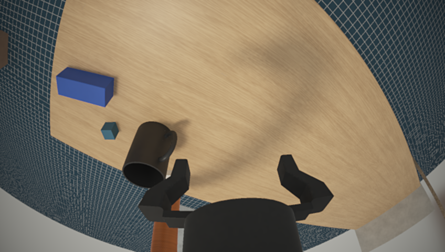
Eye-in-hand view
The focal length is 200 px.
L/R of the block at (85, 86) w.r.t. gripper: Left
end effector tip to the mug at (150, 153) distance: 0.23m
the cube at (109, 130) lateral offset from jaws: 0.25m to the left
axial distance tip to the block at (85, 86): 0.18m
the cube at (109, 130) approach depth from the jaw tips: 0.19m
